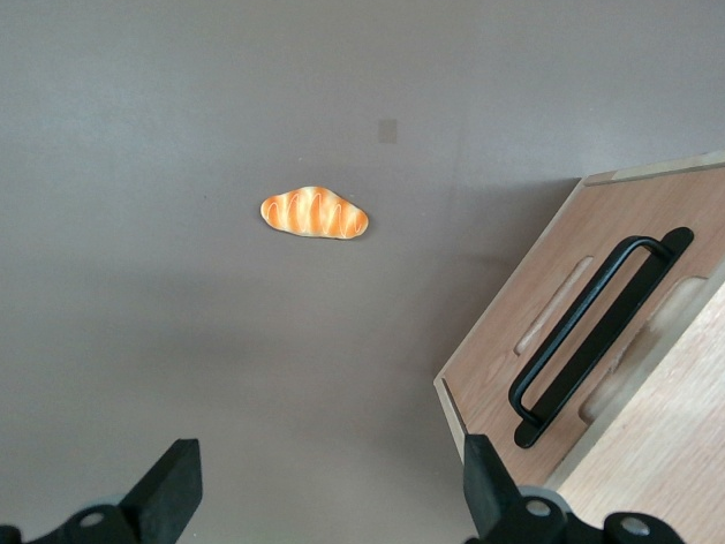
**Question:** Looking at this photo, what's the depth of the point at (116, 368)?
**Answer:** 61.4 cm

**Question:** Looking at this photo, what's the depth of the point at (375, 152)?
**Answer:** 57.2 cm

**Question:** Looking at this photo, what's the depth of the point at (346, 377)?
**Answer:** 61.2 cm

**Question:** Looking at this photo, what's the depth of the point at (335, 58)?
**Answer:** 55.9 cm

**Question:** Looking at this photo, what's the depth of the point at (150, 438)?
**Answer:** 62.7 cm

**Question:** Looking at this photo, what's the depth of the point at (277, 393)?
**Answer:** 61.6 cm

